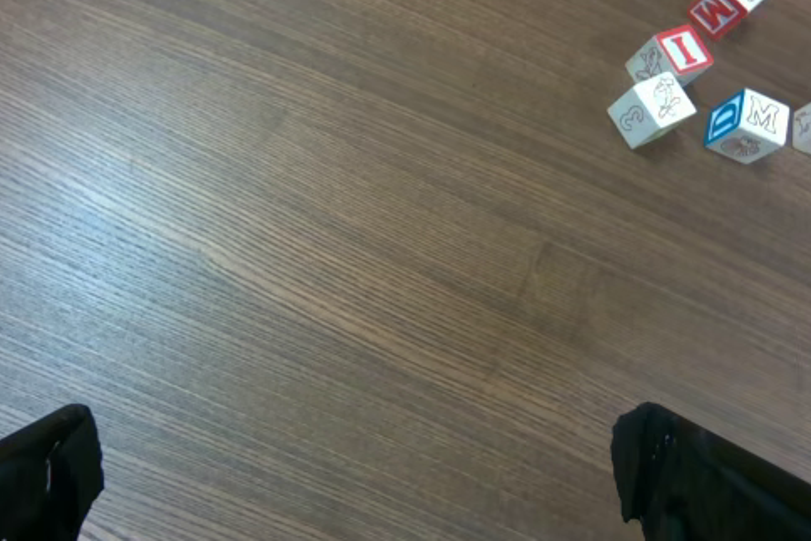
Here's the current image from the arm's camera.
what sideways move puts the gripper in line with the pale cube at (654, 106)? 16.6 cm to the right to line up with the pale cube at (654, 106).
